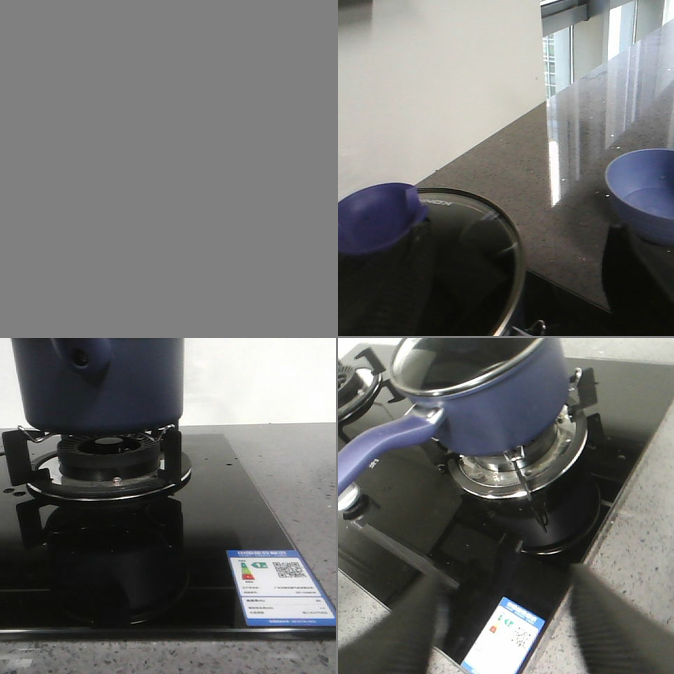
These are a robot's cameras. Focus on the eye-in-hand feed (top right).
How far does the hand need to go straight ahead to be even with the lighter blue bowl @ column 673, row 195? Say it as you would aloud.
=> thirty-four centimetres
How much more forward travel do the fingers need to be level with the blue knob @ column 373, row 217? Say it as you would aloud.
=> eleven centimetres
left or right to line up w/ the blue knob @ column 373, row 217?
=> left
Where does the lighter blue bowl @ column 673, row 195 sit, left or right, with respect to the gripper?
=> right
